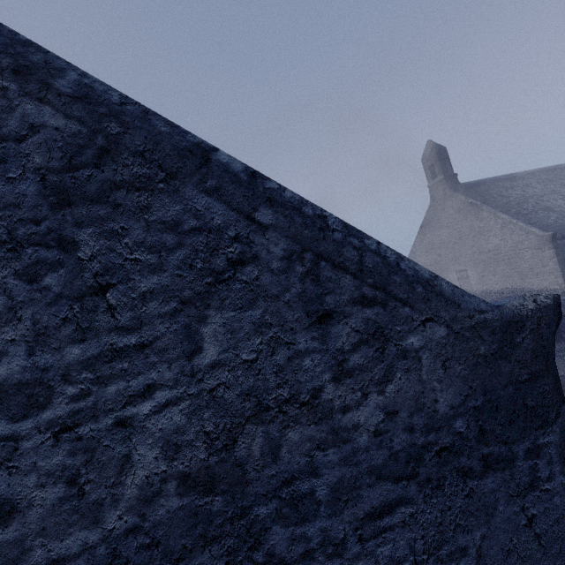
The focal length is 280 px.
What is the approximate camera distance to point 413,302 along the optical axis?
1618 millimetres

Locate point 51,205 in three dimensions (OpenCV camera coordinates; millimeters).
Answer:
(-1101, -368, 1348)

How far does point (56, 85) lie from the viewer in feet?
4.67

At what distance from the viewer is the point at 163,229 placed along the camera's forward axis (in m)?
1.42

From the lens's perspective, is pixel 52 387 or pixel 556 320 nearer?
pixel 52 387

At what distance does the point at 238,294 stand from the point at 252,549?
4.05 ft

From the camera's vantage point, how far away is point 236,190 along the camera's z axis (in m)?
1.51

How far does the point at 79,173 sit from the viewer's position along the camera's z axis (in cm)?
138

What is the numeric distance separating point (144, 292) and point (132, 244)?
9.6 inches

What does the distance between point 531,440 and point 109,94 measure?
310cm

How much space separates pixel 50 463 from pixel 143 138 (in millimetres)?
1593

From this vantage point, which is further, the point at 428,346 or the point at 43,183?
the point at 428,346

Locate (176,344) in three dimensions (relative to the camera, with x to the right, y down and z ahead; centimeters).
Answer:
(-52, 30, 138)

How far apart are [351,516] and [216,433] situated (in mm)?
829

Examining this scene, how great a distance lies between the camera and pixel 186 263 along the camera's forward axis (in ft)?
4.68

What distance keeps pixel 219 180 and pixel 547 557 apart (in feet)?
9.22

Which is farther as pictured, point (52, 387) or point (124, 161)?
point (124, 161)

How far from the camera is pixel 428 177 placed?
24.2 metres

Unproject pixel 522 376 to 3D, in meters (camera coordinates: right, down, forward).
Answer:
(1.44, 0.56, 1.69)

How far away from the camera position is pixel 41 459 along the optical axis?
125cm

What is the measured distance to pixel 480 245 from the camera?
68.7 ft
